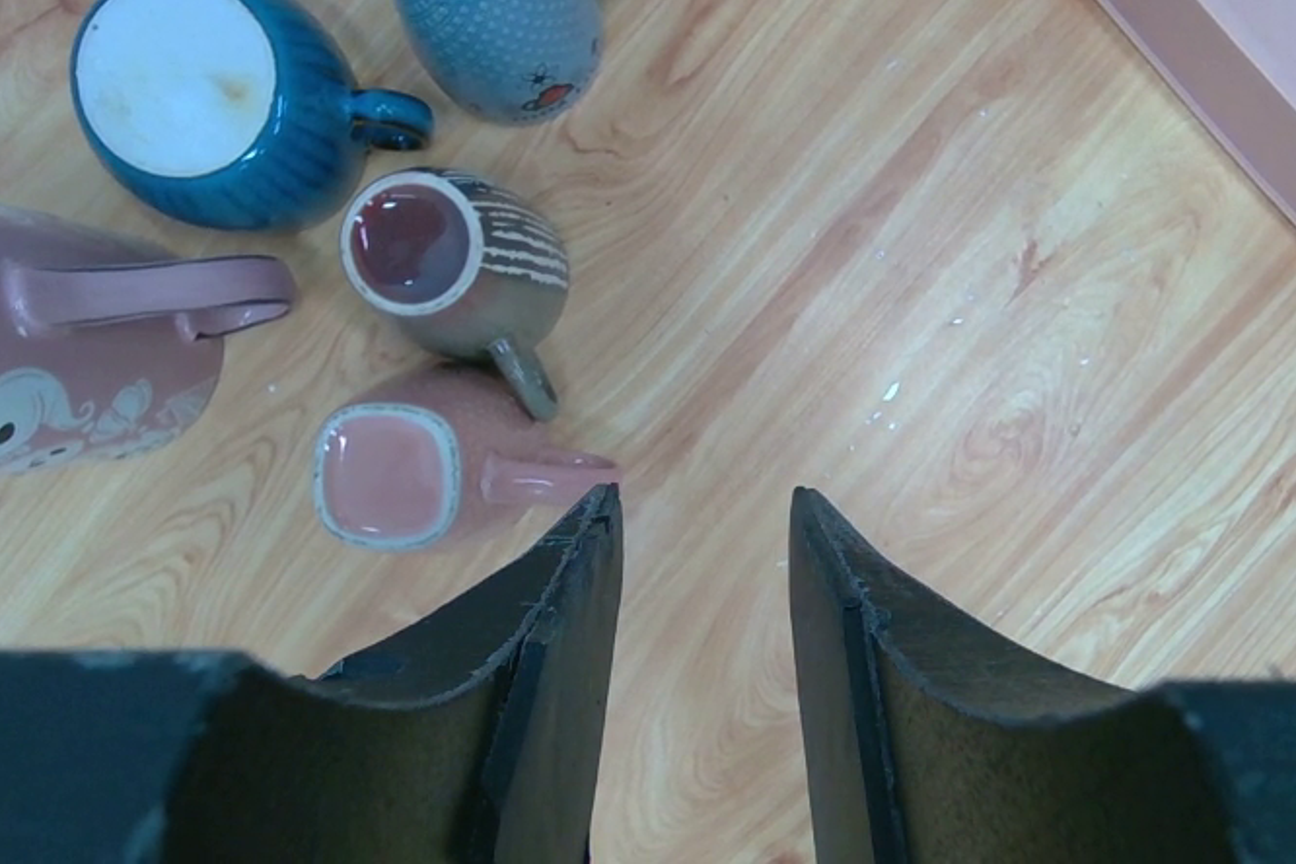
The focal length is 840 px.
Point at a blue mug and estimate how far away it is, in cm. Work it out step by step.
Pixel: (234, 125)
Endpoints: (155, 208), (309, 12)
Size in the image = √((309 - 155)² + (208 - 12)²) = 249 px
Real size ≈ 8.1 cm
Depth = focal length · real size / size in the image = 840 · 8.1 / 249 = 27.3 cm
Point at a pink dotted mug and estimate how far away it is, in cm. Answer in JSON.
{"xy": [51, 327], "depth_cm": 23.1}
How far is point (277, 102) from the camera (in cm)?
26.3
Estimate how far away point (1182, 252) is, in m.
0.336
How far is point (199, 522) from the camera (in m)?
0.328
